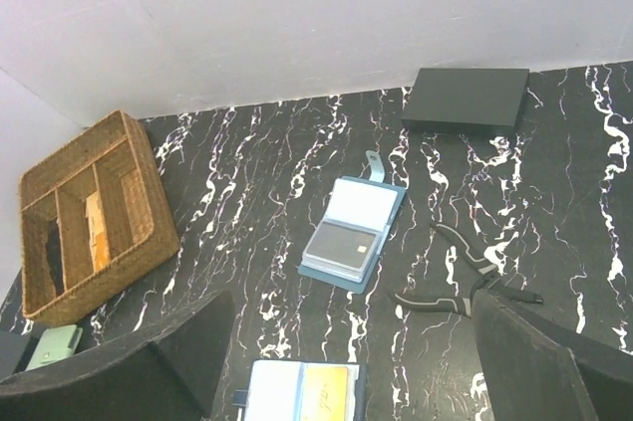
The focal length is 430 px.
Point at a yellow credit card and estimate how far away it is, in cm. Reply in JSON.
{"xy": [326, 378], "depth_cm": 50.9}
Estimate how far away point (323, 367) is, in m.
0.52
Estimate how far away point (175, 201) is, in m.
0.75
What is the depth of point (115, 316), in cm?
67.9
